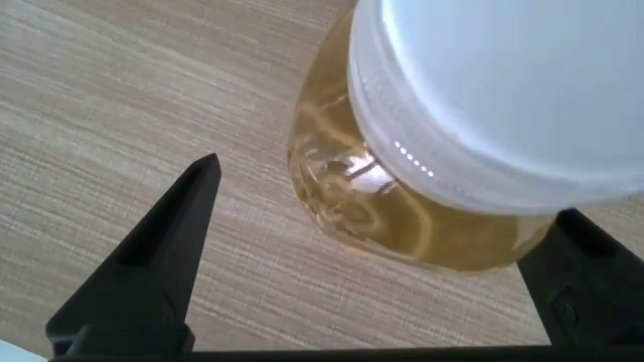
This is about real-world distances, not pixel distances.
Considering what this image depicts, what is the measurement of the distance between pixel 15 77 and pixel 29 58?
16 mm

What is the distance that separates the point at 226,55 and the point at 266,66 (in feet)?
0.093

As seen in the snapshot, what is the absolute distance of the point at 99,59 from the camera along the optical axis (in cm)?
22.4

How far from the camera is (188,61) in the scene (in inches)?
8.76

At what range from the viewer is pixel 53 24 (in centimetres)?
22.9

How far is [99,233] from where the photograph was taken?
204 mm

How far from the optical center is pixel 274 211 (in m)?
0.205

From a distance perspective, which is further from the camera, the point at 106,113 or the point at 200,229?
the point at 106,113

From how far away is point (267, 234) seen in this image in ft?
0.666

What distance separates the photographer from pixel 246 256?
0.201m

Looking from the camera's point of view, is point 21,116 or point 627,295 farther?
point 21,116

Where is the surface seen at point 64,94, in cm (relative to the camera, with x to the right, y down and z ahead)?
(-17.4, -5.8, 22.0)

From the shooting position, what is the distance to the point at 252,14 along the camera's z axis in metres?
0.228

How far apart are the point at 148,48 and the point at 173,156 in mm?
80

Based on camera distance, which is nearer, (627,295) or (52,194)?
(627,295)

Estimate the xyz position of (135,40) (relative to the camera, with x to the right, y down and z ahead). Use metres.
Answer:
(-0.129, -0.096, 0.226)

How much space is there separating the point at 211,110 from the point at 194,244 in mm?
140
